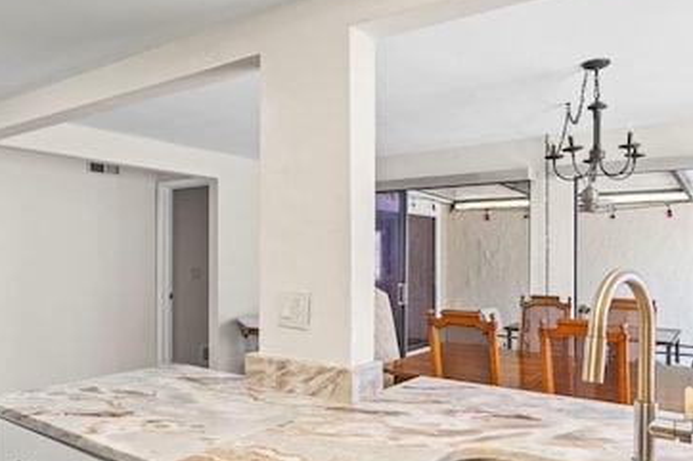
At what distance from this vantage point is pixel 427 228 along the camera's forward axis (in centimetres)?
749

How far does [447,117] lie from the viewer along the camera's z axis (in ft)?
13.0

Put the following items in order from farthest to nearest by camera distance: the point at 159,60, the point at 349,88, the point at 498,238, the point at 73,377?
the point at 498,238 > the point at 73,377 > the point at 159,60 > the point at 349,88

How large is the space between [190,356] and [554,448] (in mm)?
5290

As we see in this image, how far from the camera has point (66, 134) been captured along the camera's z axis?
3.97 m

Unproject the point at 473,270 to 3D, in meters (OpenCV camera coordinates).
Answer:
(1.70, 0.55, 7.69)

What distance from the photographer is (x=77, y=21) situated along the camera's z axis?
6.90 feet

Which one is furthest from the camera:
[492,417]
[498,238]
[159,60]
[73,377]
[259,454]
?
[498,238]

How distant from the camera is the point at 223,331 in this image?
5.26 m

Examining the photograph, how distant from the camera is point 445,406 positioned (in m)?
1.58

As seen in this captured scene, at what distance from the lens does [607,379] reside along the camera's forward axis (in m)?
2.64

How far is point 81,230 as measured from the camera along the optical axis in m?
5.03

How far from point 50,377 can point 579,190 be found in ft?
14.9

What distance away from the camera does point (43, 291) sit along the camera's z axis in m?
4.75

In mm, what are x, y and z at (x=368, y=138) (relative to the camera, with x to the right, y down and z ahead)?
(69, -278, 1789)

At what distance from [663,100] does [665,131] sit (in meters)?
0.66

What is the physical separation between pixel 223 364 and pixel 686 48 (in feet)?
14.0

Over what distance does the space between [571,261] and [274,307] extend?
3.28 meters

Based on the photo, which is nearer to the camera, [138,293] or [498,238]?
[138,293]

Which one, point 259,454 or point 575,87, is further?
point 575,87

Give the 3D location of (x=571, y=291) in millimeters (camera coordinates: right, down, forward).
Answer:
(1762, 484, 4485)

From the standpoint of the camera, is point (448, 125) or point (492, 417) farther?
point (448, 125)

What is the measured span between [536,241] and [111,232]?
12.1 ft
